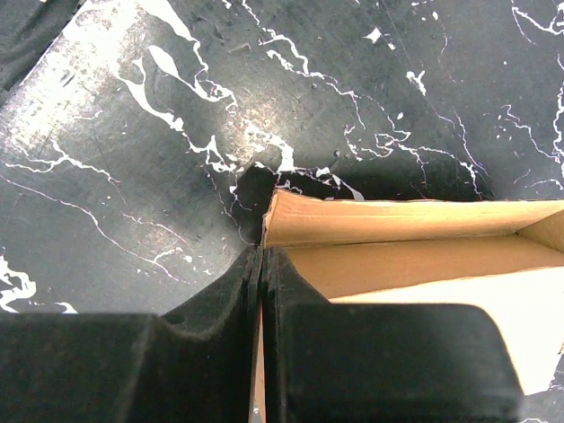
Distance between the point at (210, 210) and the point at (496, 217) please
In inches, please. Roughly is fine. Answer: 6 inches
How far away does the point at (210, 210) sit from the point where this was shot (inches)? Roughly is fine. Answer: 7 inches
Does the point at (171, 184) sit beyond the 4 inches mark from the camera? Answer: Yes
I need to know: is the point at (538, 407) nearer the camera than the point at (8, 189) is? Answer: No
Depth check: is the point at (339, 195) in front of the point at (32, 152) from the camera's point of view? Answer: No
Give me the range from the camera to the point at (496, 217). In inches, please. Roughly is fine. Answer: 8 inches
